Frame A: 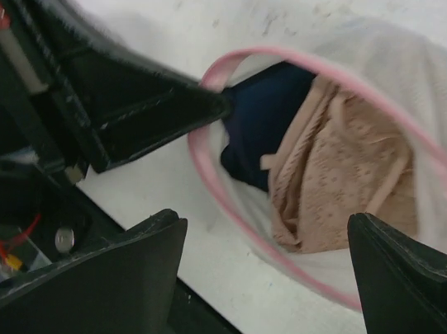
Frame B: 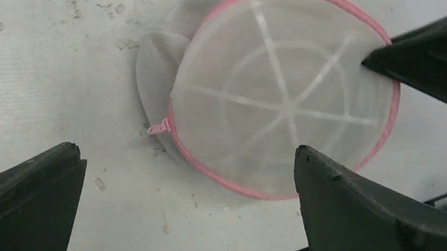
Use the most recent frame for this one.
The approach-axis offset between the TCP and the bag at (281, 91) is 85 mm.
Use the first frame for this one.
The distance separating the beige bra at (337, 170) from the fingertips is 74 mm.
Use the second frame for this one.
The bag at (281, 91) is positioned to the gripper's right.
